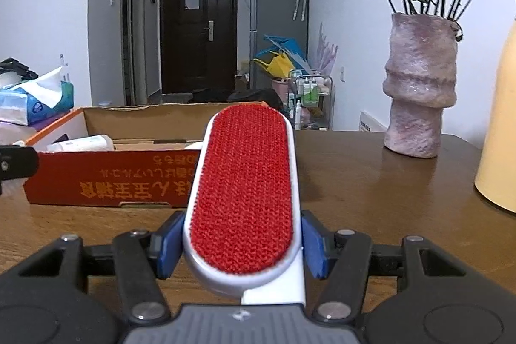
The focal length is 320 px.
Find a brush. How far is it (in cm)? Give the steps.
Location: (246, 189)
Edges: (188, 202), (299, 197)
Size in pixels = √((299 − 188)² + (202 − 197)²) = 111 px
Physical size ≈ 4.9 cm
Depth = focal length × physical size / size in pixels = 320 × 4.9 / 111 = 14.1 cm
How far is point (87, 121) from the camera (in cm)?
52.5
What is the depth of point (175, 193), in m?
0.33
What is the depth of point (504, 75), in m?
0.30
